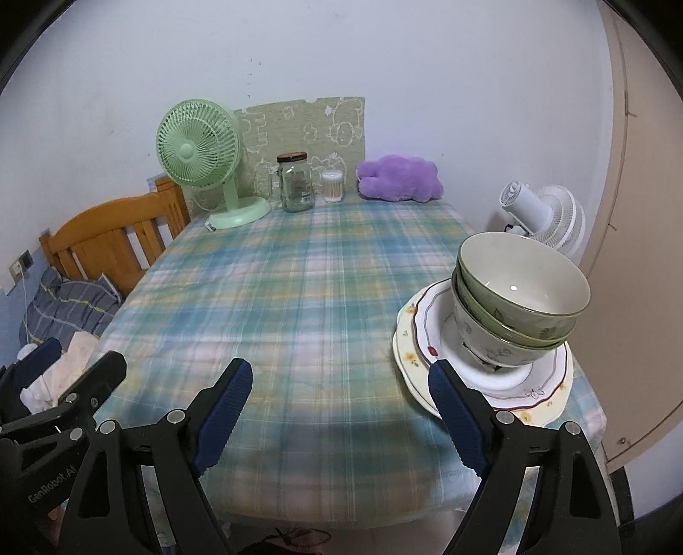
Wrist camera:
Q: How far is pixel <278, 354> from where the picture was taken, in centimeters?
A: Pixel <278, 354> is at a depth of 28.4 cm.
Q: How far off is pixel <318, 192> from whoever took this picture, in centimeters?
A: Pixel <318, 192> sits 72.3 cm from the camera.
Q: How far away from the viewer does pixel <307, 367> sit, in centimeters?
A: Along the camera's viewing axis, pixel <307, 367> is 26.9 cm out.
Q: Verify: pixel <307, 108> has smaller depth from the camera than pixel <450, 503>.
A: no
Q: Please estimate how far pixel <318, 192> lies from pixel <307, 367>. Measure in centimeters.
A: Pixel <318, 192> and pixel <307, 367> are 58.5 cm apart.
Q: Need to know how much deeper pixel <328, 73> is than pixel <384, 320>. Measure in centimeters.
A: The depth of pixel <328, 73> minus the depth of pixel <384, 320> comes out to 18.6 cm.
